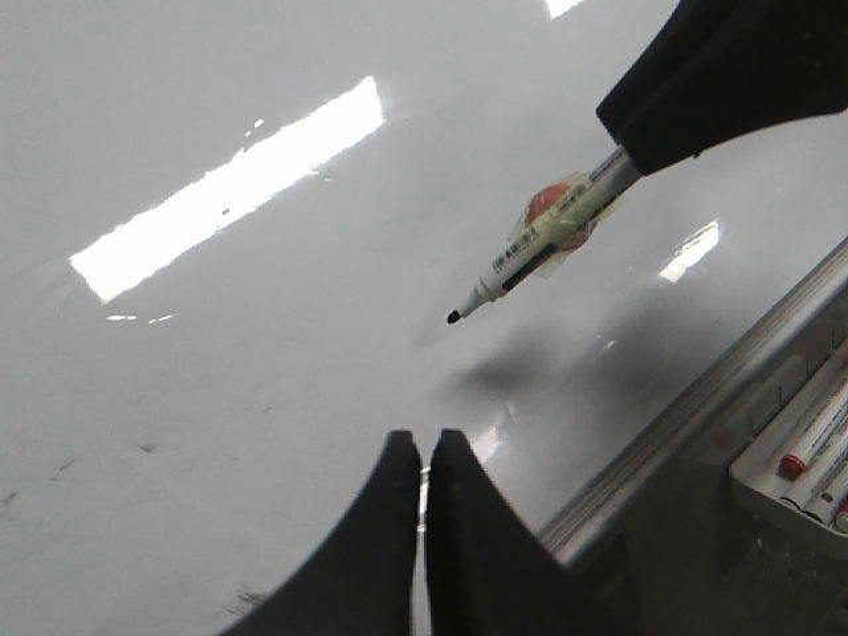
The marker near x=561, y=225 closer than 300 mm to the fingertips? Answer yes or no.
Yes
